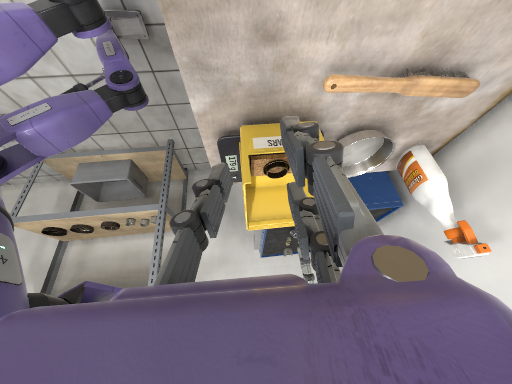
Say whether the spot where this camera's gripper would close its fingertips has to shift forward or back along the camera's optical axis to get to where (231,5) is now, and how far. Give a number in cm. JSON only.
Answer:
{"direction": "forward", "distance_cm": 7.8}

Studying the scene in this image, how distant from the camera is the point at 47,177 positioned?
1.69 meters

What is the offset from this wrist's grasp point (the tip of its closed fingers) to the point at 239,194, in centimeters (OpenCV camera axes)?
(-14.3, 3.0, 155.5)

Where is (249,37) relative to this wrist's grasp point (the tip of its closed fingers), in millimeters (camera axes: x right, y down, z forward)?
(-9, -191, 107)

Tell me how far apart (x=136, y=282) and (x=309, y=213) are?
1625 mm

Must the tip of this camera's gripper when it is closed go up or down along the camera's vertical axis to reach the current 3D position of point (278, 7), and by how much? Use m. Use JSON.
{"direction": "up", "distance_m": 0.207}

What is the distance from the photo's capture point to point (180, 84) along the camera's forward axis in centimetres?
110.7

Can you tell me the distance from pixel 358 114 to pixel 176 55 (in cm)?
33.4

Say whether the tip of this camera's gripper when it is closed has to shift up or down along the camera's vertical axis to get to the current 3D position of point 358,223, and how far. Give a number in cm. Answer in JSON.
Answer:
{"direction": "down", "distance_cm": 1.6}

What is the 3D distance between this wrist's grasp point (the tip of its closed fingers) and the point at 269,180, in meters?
0.39

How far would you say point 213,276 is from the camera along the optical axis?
4.561ft

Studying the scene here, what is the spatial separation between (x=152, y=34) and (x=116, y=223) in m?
1.09

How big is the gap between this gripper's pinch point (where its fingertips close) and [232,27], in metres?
0.22

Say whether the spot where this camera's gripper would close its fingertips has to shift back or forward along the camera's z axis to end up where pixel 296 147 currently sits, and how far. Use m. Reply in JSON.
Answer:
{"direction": "back", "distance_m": 0.059}

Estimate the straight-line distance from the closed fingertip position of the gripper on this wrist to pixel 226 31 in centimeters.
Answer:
21.9

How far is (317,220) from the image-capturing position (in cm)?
13.1

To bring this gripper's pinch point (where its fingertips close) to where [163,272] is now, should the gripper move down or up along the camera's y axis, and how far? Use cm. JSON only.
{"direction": "down", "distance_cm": 3.9}

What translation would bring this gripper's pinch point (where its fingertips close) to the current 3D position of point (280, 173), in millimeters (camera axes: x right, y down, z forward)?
(54, -33, 294)

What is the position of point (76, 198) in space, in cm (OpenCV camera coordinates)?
(-148.8, 5.4, 163.5)

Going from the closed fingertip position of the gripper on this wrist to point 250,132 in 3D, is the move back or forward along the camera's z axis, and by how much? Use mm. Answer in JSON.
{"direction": "forward", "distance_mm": 200}
